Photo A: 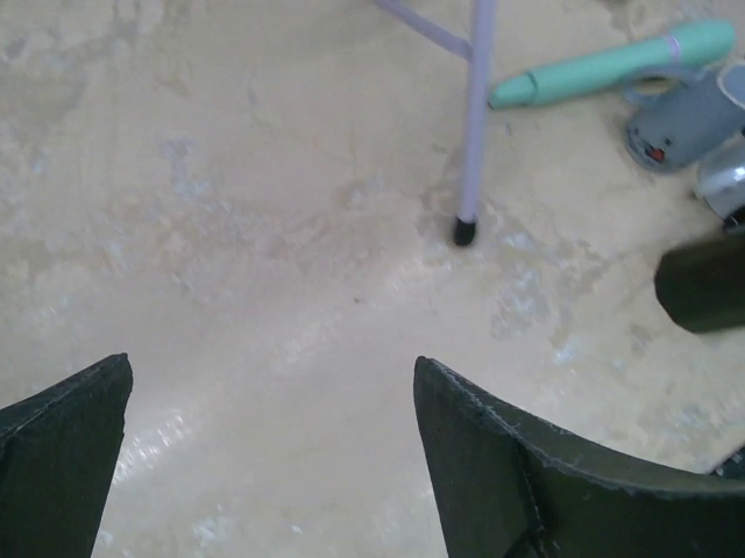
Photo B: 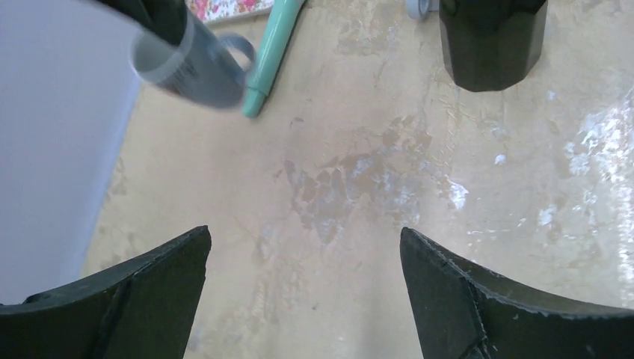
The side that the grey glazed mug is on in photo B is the left.
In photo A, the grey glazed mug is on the right.
